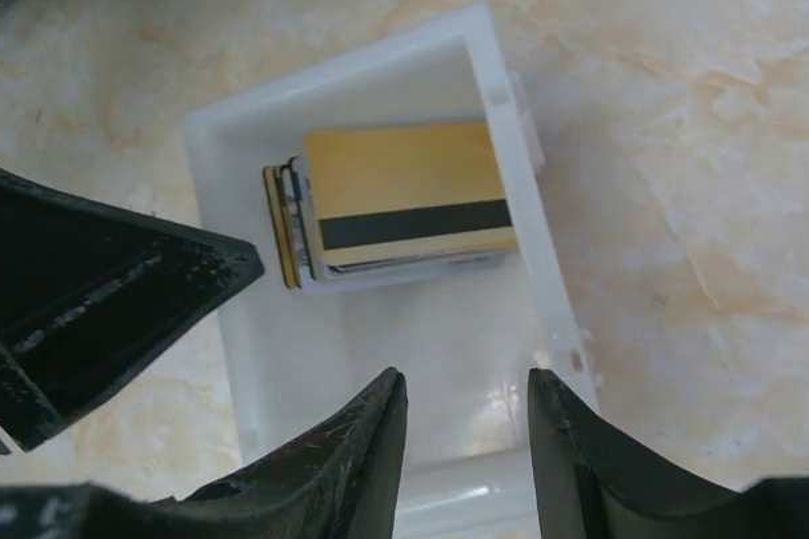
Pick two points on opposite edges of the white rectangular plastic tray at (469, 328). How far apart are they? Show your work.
Actual span ≈ 18.1 cm
Opposite edges: (337, 57), (444, 538)
Apparent span = sqrt((444 - 337)^2 + (538 - 57)^2) = 493 px
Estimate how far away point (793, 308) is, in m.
0.235
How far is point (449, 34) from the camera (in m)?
0.193
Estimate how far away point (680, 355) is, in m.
0.242
